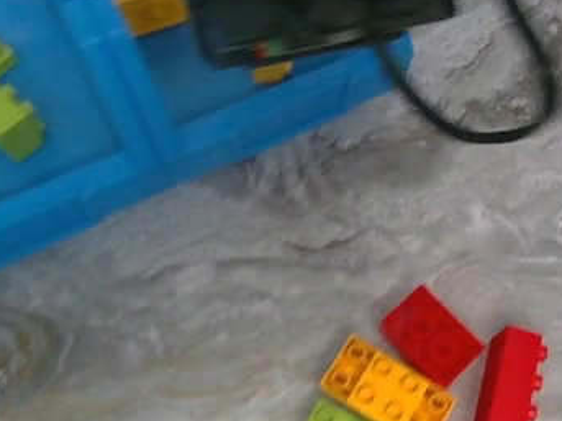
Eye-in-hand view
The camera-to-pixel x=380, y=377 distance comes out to 320 millimeters.
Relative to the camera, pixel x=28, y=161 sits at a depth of 395 millimeters.
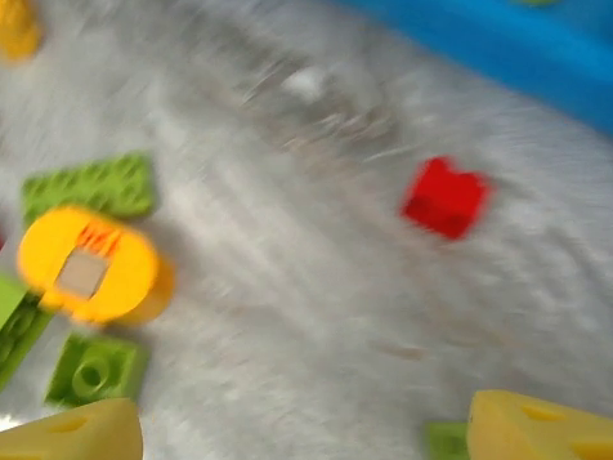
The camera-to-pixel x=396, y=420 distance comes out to 222 millimeters.
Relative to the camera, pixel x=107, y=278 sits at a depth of 211 millimeters.
